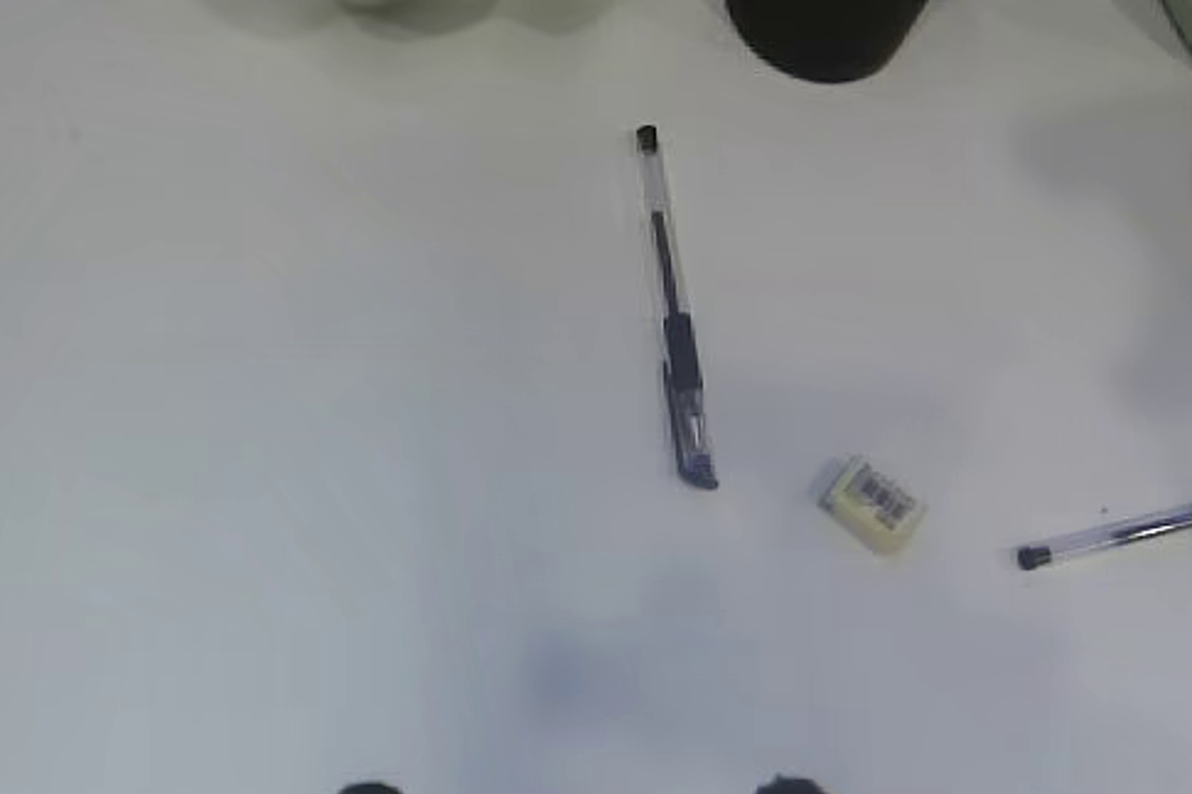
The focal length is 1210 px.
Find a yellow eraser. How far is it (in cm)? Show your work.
Pixel: (866, 502)
Edges: (836, 479), (910, 536)
Span in the image = sqrt((910 - 836)**2 + (536 - 479)**2) = 93 px
Actual span ~ 3.3 cm
Distance = focal length * actual span / span in the image = 1210 * 3.3 / 93 = 42.9 cm
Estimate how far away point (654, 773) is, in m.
0.394
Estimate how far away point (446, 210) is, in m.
0.446
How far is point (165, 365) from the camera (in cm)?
40.7
